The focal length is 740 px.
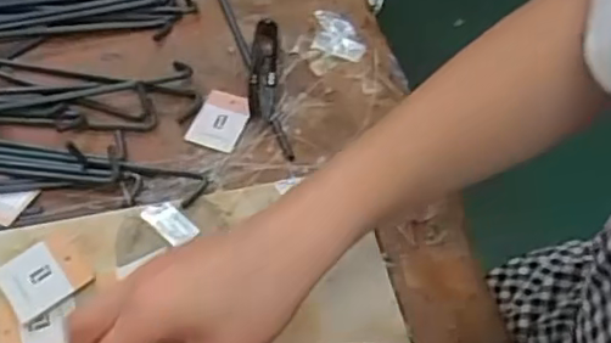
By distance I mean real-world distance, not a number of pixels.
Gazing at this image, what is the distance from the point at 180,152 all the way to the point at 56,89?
11.5cm

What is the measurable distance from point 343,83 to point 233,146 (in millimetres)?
103

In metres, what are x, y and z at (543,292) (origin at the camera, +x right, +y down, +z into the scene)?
(0.160, 0.081, 0.533)

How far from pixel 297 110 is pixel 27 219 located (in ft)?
0.694

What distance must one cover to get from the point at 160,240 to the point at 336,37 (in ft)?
0.751

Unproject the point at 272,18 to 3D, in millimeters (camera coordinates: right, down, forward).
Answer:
(-28, -128, 614)

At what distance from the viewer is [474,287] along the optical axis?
0.494 meters

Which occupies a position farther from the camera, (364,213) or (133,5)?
(133,5)

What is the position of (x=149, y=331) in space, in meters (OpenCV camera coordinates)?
(-0.074, 0.075, 0.347)

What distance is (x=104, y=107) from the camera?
55.7 centimetres

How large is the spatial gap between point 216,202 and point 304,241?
0.506 feet

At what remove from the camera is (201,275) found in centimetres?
35.7

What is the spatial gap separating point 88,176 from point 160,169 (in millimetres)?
51

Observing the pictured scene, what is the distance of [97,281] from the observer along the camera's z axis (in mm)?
461

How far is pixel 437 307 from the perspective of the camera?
481mm

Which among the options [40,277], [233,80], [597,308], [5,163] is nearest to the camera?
[597,308]

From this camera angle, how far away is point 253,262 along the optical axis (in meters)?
0.359

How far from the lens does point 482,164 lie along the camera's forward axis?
16.24 inches

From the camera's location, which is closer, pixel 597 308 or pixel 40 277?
pixel 597 308

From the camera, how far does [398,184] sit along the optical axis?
1.249ft

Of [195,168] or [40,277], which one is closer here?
[40,277]

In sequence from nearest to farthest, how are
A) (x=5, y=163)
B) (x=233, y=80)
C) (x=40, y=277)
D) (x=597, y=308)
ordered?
(x=597, y=308), (x=40, y=277), (x=5, y=163), (x=233, y=80)

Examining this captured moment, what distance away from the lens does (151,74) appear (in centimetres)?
58.1
